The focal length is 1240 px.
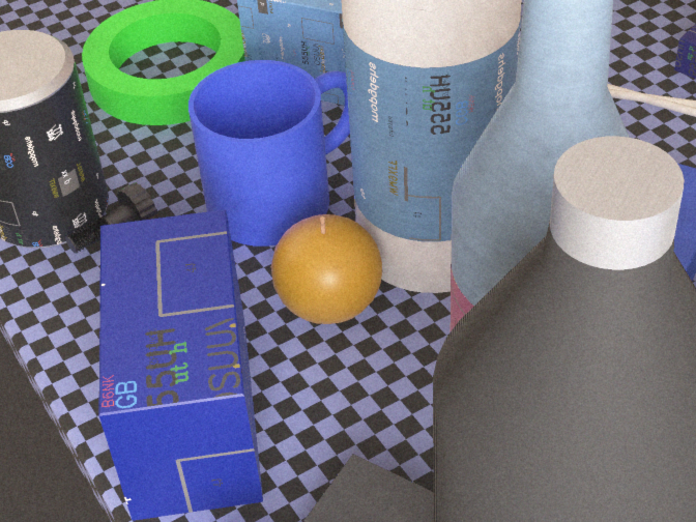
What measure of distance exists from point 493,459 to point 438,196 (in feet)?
1.081

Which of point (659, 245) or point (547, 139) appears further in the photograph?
point (547, 139)

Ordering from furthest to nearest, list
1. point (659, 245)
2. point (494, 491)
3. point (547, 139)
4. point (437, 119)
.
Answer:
point (437, 119), point (547, 139), point (494, 491), point (659, 245)

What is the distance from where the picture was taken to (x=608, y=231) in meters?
0.284

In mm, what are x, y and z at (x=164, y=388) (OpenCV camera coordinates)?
(-81, 57, 547)

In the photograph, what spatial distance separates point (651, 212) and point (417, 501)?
0.317 meters

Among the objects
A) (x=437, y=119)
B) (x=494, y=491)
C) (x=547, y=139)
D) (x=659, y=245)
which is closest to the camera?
(x=659, y=245)

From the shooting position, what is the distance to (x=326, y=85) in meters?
0.724

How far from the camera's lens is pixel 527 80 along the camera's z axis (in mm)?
423

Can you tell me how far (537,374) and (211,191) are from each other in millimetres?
428

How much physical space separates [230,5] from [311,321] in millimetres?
332

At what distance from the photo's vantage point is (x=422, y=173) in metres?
0.632

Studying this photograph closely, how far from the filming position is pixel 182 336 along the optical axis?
0.569 meters

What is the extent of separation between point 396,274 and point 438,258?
0.098ft

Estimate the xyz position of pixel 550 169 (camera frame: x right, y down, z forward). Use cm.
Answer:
(7.1, -3.2, 43.3)

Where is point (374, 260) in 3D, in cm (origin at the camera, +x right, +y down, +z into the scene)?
(1.4, 0.0, 65.8)

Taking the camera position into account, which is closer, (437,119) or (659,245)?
(659,245)

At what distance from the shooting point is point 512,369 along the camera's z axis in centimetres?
31.7

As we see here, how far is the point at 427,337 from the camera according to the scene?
2.203 ft

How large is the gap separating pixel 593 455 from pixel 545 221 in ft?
0.471

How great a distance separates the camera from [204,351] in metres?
0.562

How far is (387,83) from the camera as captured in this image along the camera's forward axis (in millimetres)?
599
